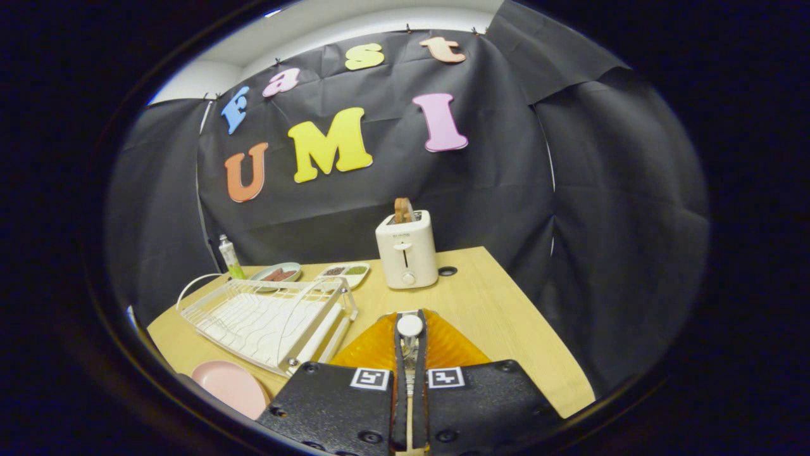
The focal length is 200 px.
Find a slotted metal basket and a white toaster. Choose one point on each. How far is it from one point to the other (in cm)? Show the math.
Slotted metal basket: pixel (280, 322), depth ≈ 32.3 cm
White toaster: pixel (406, 246), depth ≈ 41.3 cm
Gap across the image ≈ 32.4 cm
Depth gap = 41.3 − 32.3 = 9.0 cm
Distance = √(gap across the image² + depth gap²) = √(32.4² + 9.0²) = 33.6 cm
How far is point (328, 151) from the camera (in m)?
0.696
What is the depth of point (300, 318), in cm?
34.0
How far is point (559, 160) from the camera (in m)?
0.574
